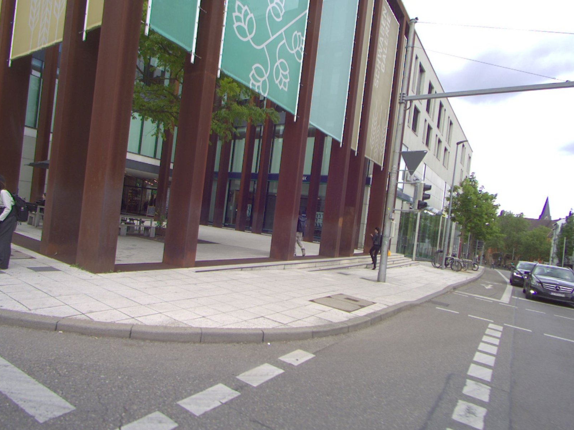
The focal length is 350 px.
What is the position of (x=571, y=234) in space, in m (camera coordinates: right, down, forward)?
(58.80, 4.01, 74.27)

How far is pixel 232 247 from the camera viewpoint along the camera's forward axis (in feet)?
48.0

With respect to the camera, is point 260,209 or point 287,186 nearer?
point 287,186

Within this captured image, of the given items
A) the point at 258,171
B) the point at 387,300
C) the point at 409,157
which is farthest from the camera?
the point at 258,171

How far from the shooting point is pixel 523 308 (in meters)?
11.3

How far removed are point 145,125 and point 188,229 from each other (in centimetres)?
2110

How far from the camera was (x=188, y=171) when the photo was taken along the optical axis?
8.08 m

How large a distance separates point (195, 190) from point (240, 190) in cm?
1868

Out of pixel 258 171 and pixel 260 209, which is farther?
pixel 258 171

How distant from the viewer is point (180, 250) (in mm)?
8020

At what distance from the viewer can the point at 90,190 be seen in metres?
6.53

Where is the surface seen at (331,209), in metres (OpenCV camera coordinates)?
(1.88, -0.24, 14.93)

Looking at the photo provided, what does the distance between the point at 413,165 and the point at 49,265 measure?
9869 millimetres

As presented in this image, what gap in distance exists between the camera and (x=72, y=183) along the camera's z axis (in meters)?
7.69

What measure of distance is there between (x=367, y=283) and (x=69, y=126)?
8620mm

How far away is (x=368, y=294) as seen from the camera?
8.38 m

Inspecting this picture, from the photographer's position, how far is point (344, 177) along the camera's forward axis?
14766 millimetres

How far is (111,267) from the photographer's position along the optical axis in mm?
6489

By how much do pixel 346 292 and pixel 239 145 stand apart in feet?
79.3

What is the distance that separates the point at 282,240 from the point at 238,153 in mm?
20011

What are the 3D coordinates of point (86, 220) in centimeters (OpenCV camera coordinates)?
(-376, 11, 657)

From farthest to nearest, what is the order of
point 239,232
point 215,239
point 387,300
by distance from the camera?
point 239,232 → point 215,239 → point 387,300

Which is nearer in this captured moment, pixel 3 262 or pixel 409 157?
pixel 3 262
